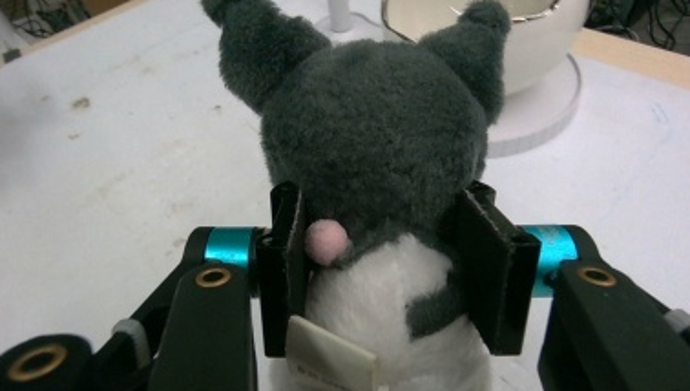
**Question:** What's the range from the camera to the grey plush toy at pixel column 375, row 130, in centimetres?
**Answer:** I'd say 7.4 cm.

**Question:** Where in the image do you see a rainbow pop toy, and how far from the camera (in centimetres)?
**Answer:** I can't spot any rainbow pop toy.

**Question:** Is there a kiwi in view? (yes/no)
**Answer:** No

